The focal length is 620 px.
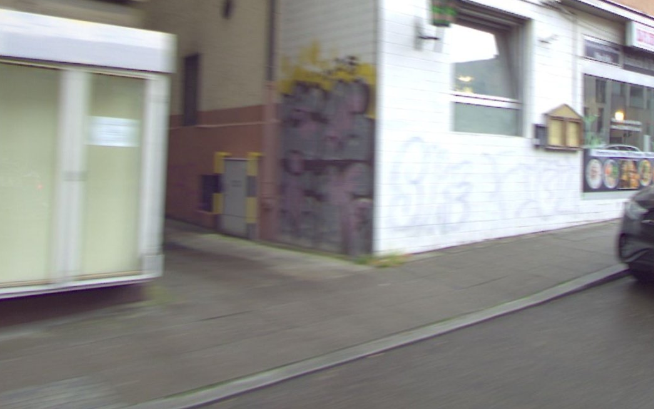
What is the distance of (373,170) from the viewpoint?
282 inches

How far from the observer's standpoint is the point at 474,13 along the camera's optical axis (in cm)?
858

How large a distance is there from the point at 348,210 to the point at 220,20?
4.34 metres

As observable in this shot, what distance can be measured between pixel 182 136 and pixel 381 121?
16.9 feet

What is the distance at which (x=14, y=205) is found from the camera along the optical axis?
479 centimetres

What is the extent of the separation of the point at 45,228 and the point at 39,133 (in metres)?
0.71

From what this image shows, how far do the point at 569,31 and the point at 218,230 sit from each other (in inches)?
245

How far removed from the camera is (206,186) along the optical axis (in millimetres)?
10328

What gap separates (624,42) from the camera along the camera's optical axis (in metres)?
10.5

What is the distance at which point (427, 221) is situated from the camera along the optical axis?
7.67m

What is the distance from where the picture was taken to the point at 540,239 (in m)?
8.42

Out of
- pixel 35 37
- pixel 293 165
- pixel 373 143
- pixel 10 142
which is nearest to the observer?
pixel 35 37

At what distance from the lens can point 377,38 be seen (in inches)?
278

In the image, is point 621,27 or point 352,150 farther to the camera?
point 621,27

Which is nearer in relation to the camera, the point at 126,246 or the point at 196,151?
the point at 126,246

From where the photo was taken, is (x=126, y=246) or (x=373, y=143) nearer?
(x=373, y=143)

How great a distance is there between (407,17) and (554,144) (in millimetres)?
3377

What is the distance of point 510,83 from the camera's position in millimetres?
9189

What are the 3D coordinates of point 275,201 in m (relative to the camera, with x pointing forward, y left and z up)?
(8.79, 0.72, 0.05)

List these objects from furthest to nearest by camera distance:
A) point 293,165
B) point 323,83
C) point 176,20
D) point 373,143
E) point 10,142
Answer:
1. point 176,20
2. point 293,165
3. point 323,83
4. point 373,143
5. point 10,142

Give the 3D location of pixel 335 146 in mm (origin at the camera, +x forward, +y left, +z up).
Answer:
(7712, -108, 693)

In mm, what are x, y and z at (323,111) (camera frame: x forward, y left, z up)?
(7901, 48, 1140)

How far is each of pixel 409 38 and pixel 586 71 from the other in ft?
13.7
